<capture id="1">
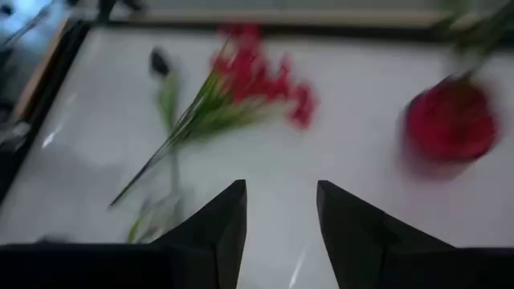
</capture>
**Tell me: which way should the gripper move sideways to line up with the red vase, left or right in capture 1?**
Right.

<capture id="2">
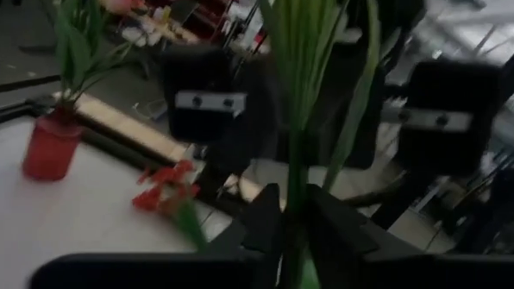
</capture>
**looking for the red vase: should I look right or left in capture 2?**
Left.

